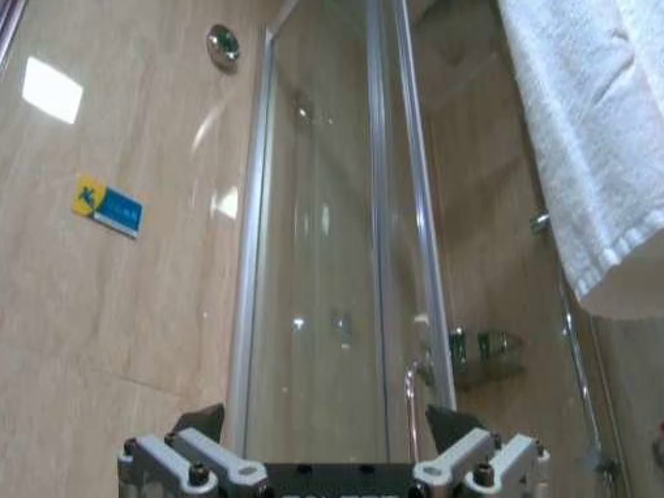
Which has the larger distance to the camera, the surface at x=654, y=253 or the surface at x=531, y=359? the surface at x=531, y=359
What's the depth of the surface at x=535, y=338 in this frame? The surface at x=535, y=338 sits about 127 cm away.
Which is farther from the spot the photo was taken from, the surface at x=663, y=257 or the surface at x=531, y=335? I'd go with the surface at x=531, y=335.
How far do you reckon the surface at x=1, y=445 is from the surface at x=654, y=253? About 79 cm.
By how much does the camera's distance to the surface at x=487, y=85 exceed its distance to the surface at x=1, y=445? 107 cm behind.
